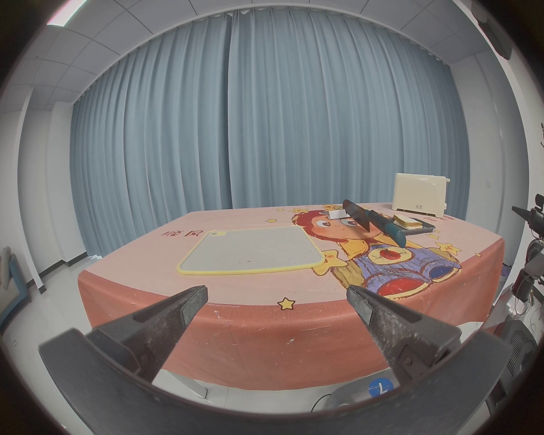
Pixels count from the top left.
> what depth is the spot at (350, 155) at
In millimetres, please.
about 1073mm
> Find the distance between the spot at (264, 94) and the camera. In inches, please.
about 38.4in
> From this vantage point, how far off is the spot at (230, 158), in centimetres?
about 106.9cm
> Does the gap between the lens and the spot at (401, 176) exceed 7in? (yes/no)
yes
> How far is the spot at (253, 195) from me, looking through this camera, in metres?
about 1.186m
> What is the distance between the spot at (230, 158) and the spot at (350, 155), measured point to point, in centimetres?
about 96.9cm
